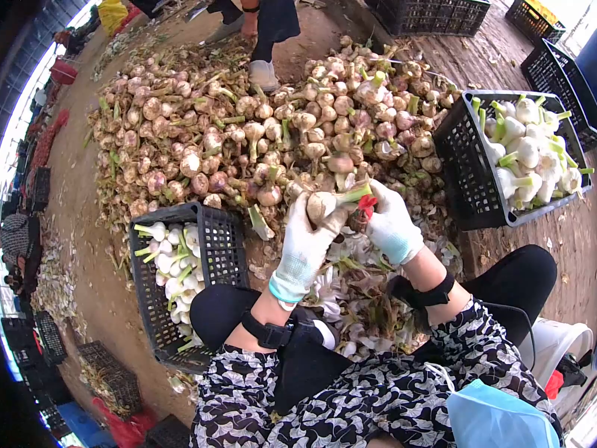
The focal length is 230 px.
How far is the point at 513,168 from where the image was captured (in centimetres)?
29.9

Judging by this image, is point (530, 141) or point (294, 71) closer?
point (530, 141)

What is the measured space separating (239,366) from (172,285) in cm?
38.8

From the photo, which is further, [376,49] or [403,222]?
[376,49]

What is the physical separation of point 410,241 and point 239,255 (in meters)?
0.531

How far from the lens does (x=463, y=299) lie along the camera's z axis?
240mm

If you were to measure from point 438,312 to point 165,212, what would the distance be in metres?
0.628

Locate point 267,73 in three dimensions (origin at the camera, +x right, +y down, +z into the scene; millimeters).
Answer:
(-119, -498, 647)

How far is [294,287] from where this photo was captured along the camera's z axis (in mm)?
277

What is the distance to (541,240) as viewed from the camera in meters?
0.410

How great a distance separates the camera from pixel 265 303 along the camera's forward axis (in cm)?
27.7

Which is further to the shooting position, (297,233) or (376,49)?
(376,49)

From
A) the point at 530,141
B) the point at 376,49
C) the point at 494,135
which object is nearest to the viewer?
the point at 530,141

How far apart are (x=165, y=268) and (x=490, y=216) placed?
821 millimetres

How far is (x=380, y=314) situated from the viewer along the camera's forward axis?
568 mm

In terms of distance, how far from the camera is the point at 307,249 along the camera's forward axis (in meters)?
0.274

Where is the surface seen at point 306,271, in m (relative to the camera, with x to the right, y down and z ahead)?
(0.009, 0.057, 0.273)

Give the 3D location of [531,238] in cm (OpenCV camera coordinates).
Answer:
(70.9, 5.8, 42.7)

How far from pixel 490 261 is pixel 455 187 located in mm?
243

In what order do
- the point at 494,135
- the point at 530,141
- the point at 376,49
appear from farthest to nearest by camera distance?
the point at 376,49 → the point at 494,135 → the point at 530,141

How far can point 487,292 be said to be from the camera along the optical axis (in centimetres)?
32.7

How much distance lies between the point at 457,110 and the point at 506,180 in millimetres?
192

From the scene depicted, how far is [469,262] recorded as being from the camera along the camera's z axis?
515 millimetres
